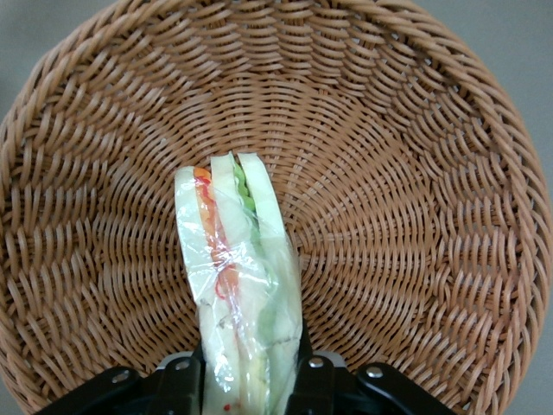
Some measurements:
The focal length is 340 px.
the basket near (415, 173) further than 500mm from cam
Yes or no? No.
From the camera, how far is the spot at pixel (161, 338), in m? 0.213m.
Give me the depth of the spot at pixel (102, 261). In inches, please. 8.4in.
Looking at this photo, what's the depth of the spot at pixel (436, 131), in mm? 189mm.
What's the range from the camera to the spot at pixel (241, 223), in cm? 15.2cm.
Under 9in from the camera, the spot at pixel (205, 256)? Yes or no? Yes.
